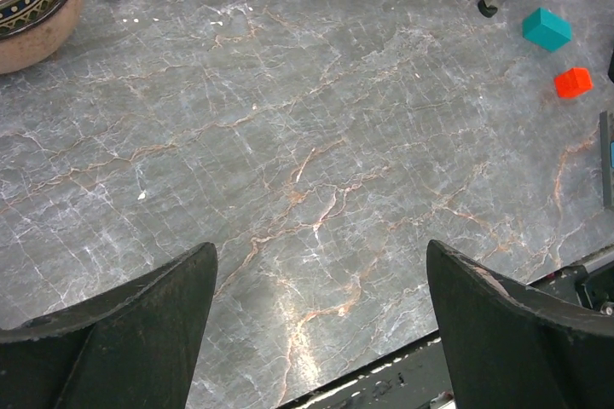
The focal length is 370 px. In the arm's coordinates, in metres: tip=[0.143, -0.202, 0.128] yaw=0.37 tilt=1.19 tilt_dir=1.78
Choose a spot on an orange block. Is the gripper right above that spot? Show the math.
Orange block: at (573, 81)
Going straight down, the gripper lands at: (255, 276)
Gap right in the image: about 0.350 m
Gap up in the image: about 0.229 m
Image right, in the arm's axes = (cos(yaw), sin(yaw)) = (cos(0.37), sin(0.37)) = (0.932, 0.362)
Image up, in the arm's axes = (-sin(yaw), cos(yaw)) = (-0.362, 0.932)
Move = gap right * image right + gap up * image up = 0.350 * (0.932, 0.362) + 0.229 * (-0.362, 0.932) = (0.243, 0.340) m
Target = tip + move = (0.143, -0.202) + (0.243, 0.340) = (0.386, 0.138) m
Distance to move = sqrt(0.243^2 + 0.340^2) = 0.418 m
Lined up (within 0.02 m)? 0.418 >= 0.02, so no
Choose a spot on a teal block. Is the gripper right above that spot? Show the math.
Teal block: at (546, 29)
Going straight down, the gripper lands at: (255, 276)
Gap right in the image: about 0.317 m
Gap up in the image: about 0.288 m
Image right, in the arm's axes = (cos(yaw), sin(yaw)) = (cos(0.37), sin(0.37)) = (0.932, 0.362)
Image up, in the arm's axes = (-sin(yaw), cos(yaw)) = (-0.362, 0.932)
Move = gap right * image right + gap up * image up = 0.317 * (0.932, 0.362) + 0.288 * (-0.362, 0.932) = (0.191, 0.383) m
Target = tip + move = (0.143, -0.202) + (0.191, 0.383) = (0.334, 0.181) m
Distance to move = sqrt(0.191^2 + 0.383^2) = 0.428 m
Lined up (within 0.02 m)? 0.428 >= 0.02, so no
